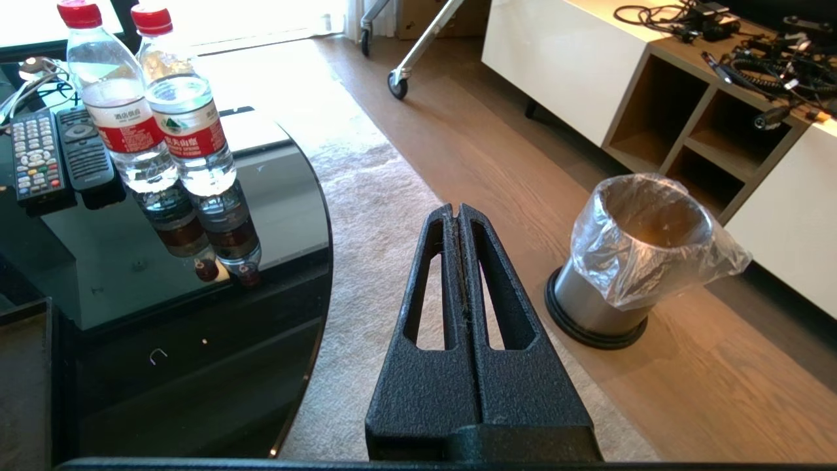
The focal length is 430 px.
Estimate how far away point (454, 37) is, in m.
2.012
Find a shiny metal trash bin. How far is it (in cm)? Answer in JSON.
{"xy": [628, 262], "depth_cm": 69.1}
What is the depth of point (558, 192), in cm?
126.3
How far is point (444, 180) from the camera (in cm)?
127.4
